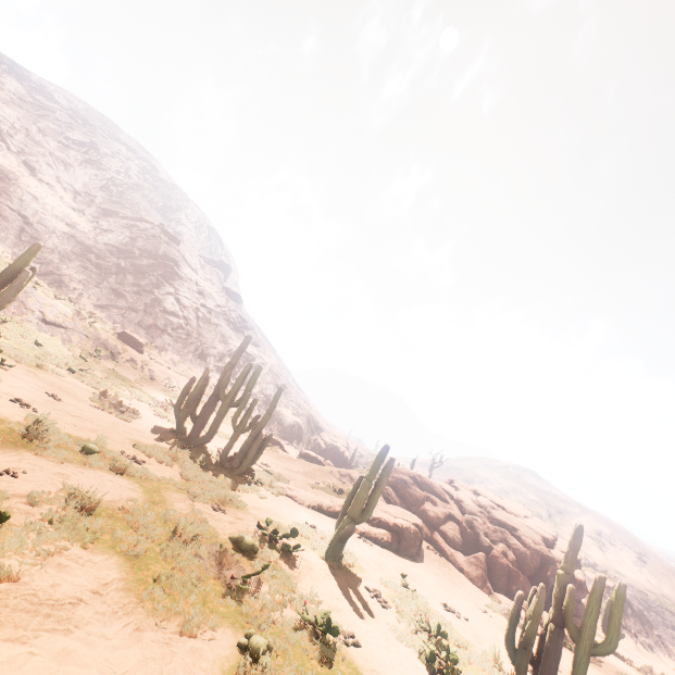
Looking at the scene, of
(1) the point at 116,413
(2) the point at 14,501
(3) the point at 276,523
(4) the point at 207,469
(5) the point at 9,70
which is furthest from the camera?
(5) the point at 9,70

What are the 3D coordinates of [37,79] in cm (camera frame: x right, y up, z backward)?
(-5807, 4978, -6817)

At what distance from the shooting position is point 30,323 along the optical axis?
775 inches

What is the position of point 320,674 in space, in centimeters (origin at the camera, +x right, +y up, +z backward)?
(-24, -472, -482)

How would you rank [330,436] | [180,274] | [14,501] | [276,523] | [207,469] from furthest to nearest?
[180,274] > [330,436] > [207,469] > [276,523] > [14,501]

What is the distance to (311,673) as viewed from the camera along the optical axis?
447 centimetres

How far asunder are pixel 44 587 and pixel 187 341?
4372 centimetres

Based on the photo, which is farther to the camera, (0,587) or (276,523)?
(276,523)

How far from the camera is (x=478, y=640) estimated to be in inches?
376

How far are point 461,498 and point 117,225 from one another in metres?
60.0

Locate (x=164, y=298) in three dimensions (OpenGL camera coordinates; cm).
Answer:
(-2310, 518, -4664)

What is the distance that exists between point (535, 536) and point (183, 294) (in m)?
48.5

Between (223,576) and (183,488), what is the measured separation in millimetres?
3671

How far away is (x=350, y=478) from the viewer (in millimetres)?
24752

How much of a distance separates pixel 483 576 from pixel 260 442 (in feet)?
41.9

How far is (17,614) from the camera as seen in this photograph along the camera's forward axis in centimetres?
344

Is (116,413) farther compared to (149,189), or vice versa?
(149,189)

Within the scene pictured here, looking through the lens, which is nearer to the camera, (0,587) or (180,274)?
(0,587)

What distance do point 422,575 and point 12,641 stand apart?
13.6 metres

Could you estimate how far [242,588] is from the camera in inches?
222

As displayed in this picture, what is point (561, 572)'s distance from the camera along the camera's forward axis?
27.2 feet

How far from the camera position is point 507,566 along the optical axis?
55.5ft

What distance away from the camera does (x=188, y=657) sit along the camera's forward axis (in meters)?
4.00
